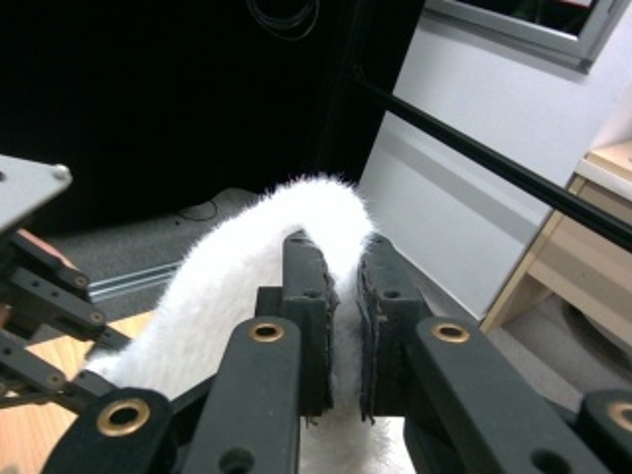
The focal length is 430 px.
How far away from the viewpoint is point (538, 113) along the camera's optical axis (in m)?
1.217

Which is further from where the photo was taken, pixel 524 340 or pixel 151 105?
pixel 524 340

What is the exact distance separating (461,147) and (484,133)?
0.296 m

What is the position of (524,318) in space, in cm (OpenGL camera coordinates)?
(81.7, -32.3, -171.8)

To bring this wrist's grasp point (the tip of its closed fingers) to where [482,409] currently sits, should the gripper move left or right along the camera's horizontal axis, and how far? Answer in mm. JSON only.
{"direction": "right", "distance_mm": 17}

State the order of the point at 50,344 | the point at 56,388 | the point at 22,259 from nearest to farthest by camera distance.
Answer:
the point at 56,388, the point at 22,259, the point at 50,344

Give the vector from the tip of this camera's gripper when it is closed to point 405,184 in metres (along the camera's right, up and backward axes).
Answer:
(0.337, 0.206, -1.543)

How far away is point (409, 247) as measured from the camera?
67.81 inches

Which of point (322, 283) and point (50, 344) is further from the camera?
point (50, 344)

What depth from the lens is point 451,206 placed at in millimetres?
1526

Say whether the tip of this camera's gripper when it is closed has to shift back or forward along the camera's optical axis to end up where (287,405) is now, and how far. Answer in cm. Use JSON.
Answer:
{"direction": "back", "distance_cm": 5.9}

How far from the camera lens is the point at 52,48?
1.078 metres

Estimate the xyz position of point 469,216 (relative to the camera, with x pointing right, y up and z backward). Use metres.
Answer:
(0.519, 0.071, -1.482)

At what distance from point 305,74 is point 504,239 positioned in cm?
90.9

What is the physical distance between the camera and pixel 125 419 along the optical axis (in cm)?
5.5

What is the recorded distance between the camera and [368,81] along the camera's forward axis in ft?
4.435

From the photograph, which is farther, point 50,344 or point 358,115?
point 358,115

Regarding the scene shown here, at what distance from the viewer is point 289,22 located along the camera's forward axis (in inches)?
53.91

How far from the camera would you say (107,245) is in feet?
5.018

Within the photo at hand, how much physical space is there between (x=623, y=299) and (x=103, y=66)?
158.7 centimetres

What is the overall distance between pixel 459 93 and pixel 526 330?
0.927 meters

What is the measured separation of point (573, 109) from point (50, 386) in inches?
51.68

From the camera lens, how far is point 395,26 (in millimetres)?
1284

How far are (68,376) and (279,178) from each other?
146.8cm

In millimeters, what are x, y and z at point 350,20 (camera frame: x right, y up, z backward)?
(99, 629, -1248)

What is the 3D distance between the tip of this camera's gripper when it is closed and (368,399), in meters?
0.039

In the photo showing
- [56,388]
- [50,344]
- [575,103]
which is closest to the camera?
[56,388]
